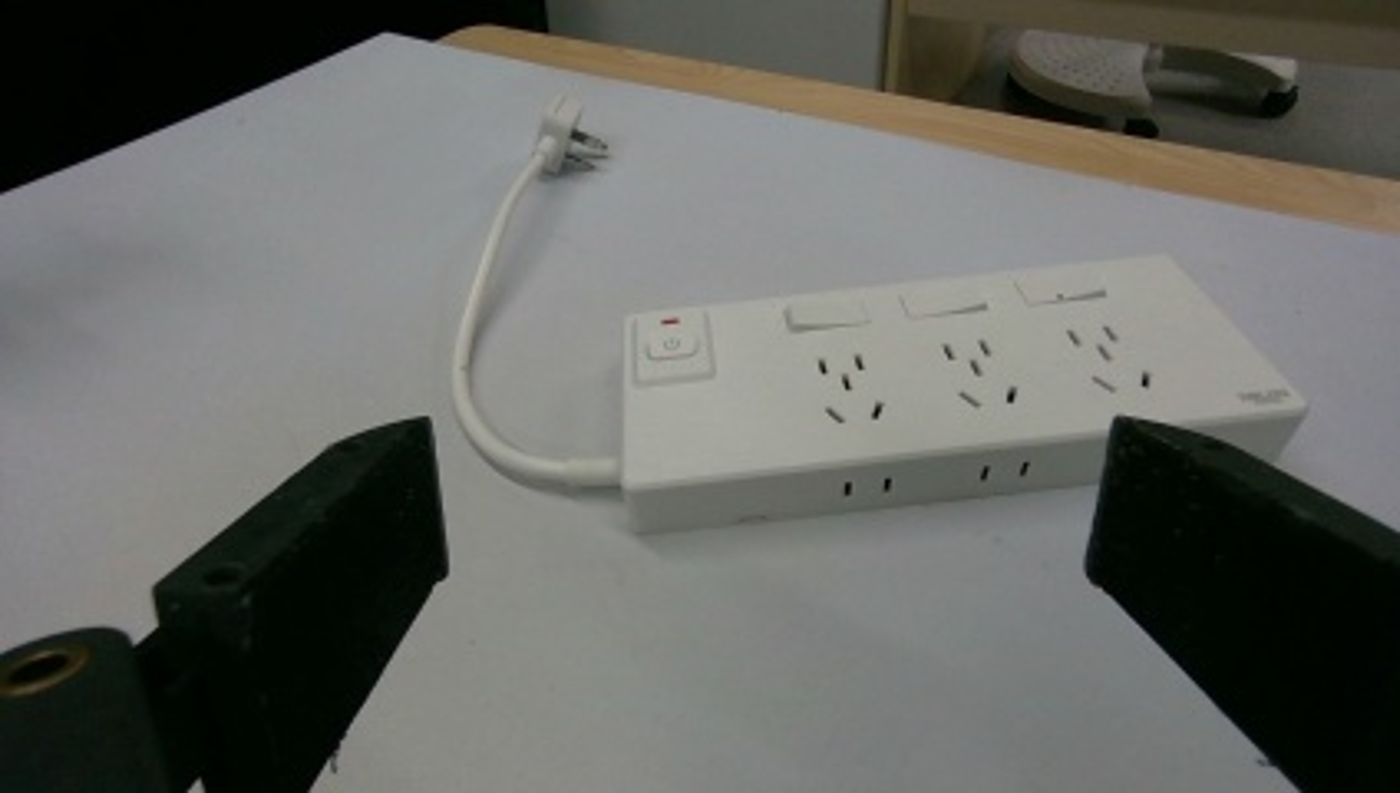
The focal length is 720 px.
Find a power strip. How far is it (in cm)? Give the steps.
Location: (959, 388)
Edges: (625, 425), (1255, 353)
Apparent size = √((1255 − 625)² + (425 − 353)²) = 634 px
True size ≈ 21.1 cm
Distance = focal length × true size ÷ apparent size = 720 × 21.1 ÷ 634 = 24.0 cm
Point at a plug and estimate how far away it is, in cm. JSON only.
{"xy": [562, 137], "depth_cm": 39.5}
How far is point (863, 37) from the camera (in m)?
1.42
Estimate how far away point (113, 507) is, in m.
0.26
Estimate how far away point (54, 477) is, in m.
0.28
